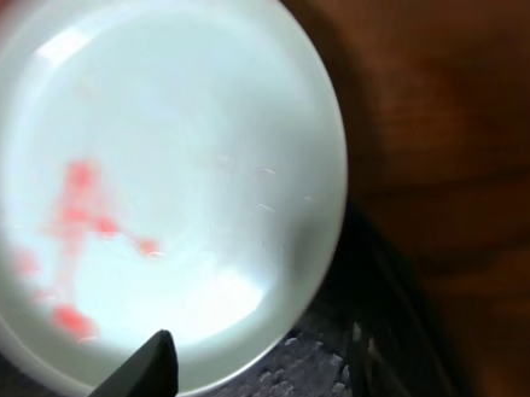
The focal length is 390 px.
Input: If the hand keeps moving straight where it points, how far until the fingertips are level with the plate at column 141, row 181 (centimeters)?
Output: 9.2cm.
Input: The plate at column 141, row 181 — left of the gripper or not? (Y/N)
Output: Y.
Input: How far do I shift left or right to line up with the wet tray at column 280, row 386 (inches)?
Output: Right by 0.4in.
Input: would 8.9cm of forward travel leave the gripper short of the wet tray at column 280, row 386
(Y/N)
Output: N.
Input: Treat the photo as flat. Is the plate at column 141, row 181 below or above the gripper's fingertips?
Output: Above.
